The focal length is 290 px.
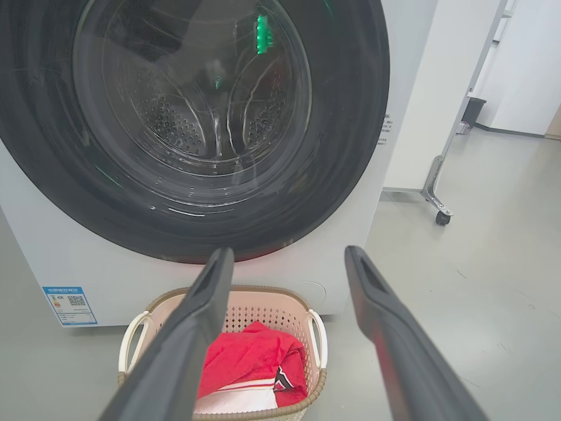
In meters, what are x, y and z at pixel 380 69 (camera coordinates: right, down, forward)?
(0.134, -0.186, 0.381)

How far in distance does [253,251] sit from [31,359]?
416 millimetres

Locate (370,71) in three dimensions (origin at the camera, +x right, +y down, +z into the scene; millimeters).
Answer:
(120, -184, 382)

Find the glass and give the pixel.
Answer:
[190,99]

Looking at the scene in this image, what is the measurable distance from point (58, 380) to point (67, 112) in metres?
0.415

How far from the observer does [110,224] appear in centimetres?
41.9

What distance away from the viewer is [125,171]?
0.421 meters

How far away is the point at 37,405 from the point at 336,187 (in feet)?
1.829

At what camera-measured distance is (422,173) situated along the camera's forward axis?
3.982ft

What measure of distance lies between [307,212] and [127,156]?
282mm

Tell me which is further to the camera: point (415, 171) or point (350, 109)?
point (415, 171)

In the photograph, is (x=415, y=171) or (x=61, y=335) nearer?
(x=61, y=335)

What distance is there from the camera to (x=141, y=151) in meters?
0.435

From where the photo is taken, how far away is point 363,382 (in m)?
0.548

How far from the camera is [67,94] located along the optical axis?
0.358 metres

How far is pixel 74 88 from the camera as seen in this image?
14.18 inches

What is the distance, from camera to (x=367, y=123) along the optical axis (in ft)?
1.338
